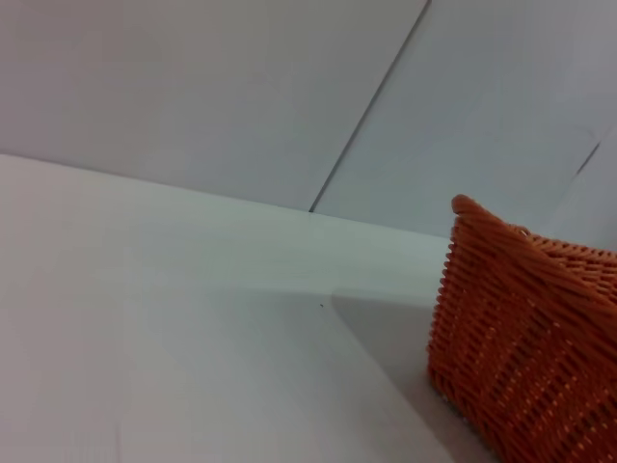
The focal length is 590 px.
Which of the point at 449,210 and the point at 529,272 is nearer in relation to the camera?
the point at 529,272

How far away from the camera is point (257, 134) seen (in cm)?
43.7

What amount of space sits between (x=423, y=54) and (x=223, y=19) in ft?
0.578

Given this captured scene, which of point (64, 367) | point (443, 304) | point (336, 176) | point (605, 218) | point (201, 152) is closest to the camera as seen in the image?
point (64, 367)

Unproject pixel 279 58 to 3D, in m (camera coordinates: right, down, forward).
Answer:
(-0.016, -0.122, 0.409)

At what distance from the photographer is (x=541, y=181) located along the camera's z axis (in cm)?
66.7

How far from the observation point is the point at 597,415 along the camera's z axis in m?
0.255

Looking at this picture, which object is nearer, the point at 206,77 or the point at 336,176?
the point at 206,77

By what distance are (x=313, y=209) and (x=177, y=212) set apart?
0.499 ft

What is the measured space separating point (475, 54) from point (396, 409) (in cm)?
32.1

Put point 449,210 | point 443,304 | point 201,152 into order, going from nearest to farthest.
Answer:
point 443,304
point 201,152
point 449,210

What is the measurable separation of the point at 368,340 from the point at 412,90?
0.227 metres

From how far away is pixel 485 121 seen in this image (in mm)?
556

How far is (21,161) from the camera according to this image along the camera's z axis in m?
0.359

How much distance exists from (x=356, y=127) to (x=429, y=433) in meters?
0.259

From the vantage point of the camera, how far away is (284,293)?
1.214 ft

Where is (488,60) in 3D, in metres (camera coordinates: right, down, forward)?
(0.160, -0.150, 0.510)

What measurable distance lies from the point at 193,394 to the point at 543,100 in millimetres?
477

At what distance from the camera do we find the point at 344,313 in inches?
15.15

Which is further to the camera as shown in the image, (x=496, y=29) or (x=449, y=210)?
(x=449, y=210)

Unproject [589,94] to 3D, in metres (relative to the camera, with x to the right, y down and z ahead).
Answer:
(0.296, -0.145, 0.612)

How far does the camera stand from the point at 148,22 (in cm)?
35.2

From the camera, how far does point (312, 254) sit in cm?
44.4
